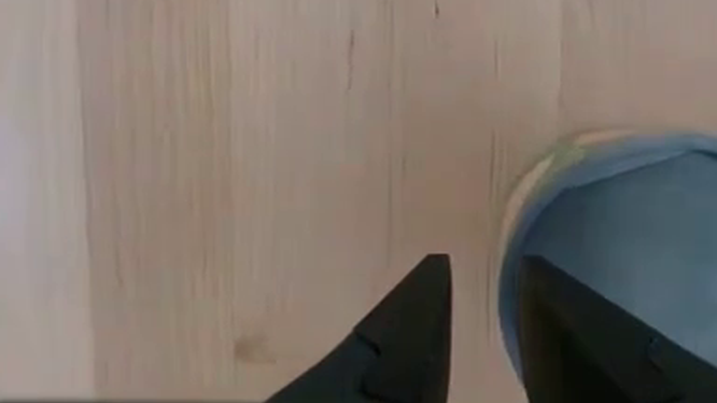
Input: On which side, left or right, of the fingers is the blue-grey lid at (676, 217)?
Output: right
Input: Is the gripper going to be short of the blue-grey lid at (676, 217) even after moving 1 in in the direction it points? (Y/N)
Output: N
